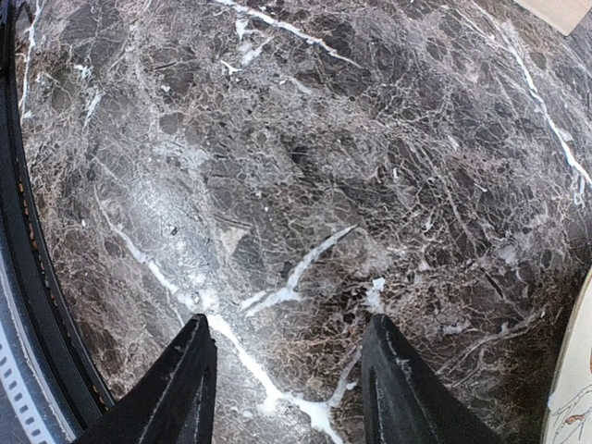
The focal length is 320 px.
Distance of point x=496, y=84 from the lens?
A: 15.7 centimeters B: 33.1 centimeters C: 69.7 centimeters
A
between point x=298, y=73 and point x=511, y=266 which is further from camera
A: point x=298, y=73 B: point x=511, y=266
A
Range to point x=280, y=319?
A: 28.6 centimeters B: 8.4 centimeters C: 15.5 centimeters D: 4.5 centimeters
C
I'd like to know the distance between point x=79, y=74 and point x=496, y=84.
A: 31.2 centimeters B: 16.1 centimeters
A
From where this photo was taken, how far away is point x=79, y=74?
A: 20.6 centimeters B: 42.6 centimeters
A
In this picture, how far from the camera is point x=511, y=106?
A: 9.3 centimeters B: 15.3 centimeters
B
